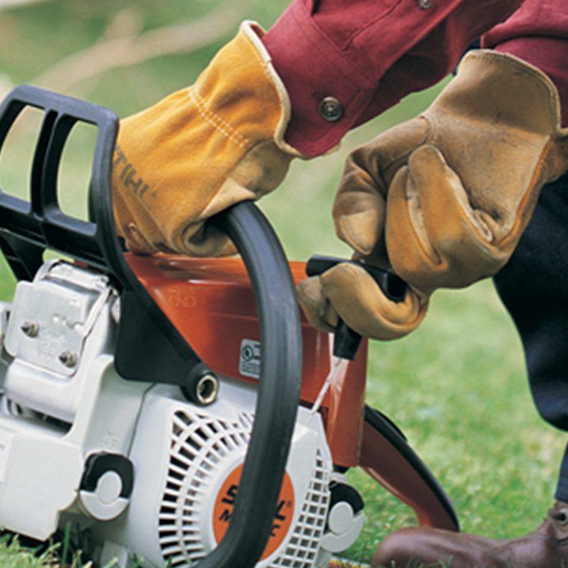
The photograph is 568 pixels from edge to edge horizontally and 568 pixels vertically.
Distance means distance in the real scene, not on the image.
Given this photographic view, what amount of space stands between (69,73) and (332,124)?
20.8m

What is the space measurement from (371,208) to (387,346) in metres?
5.32

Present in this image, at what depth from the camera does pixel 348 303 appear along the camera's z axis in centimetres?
276

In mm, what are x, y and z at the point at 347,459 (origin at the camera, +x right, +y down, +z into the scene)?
(105, 288, 3111)

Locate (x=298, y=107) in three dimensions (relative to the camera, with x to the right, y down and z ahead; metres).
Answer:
(0.02, -0.24, 2.58)

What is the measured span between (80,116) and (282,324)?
43 centimetres

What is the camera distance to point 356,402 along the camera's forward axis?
3094 millimetres

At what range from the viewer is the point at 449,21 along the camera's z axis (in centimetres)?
243

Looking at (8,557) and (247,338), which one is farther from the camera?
(247,338)

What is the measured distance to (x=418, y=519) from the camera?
3841 millimetres

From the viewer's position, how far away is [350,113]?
8.40 feet

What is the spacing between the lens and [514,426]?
21.5 feet

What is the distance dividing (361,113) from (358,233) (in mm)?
346

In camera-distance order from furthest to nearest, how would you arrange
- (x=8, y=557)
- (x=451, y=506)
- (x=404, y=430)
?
1. (x=404, y=430)
2. (x=451, y=506)
3. (x=8, y=557)

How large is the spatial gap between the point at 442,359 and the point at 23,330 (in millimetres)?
5484

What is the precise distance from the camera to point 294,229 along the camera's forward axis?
1280 centimetres

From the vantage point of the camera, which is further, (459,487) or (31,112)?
(31,112)

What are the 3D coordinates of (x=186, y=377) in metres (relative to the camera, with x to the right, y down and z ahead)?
(-0.14, 0.13, 2.74)

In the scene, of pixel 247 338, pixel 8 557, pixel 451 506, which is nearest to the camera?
pixel 8 557

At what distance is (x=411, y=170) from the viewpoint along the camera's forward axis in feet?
9.32

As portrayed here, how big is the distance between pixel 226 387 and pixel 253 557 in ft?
1.69

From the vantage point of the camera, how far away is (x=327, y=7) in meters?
2.49

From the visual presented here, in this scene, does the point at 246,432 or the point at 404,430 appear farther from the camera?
the point at 404,430
